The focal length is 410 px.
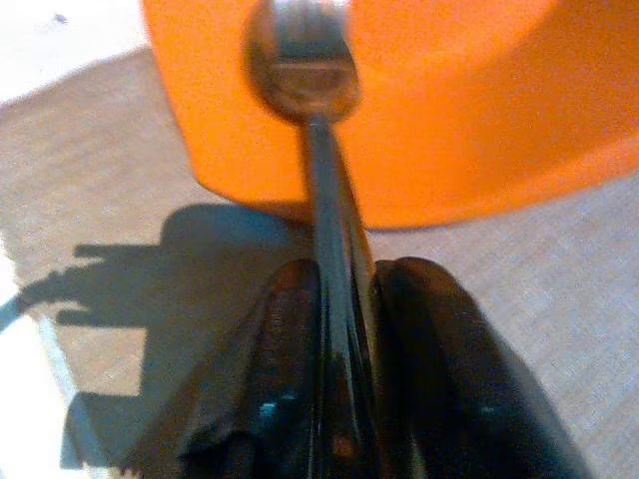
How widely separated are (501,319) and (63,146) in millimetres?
148

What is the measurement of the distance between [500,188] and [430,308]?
0.06m

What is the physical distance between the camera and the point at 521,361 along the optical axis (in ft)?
0.21

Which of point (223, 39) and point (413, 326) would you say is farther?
point (223, 39)

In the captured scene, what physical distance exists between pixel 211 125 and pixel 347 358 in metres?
0.09

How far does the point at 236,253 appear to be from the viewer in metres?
0.12

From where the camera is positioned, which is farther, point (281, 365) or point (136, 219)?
point (136, 219)

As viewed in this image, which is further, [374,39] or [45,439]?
[374,39]

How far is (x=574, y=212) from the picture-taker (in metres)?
0.12

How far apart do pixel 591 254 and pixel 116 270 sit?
134 mm

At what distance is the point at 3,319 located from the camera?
10.6 cm

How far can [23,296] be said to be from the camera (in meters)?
0.11

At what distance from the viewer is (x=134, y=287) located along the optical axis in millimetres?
111

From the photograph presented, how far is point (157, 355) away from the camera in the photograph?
4.04 inches

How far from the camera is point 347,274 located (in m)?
0.09

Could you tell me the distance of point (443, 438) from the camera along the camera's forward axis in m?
0.06

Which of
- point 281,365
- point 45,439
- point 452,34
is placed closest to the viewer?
point 281,365

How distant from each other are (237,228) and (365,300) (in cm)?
4.9

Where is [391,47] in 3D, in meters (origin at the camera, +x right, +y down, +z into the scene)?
(0.026, -0.070, 0.145)

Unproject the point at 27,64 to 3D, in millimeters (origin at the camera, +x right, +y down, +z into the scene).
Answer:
(-119, -71, 163)

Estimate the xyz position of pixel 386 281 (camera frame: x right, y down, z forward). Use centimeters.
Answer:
(1.5, 1.0, 8.9)

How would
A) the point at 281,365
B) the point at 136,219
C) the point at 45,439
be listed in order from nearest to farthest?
the point at 281,365 < the point at 45,439 < the point at 136,219

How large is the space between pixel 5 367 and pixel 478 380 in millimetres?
110
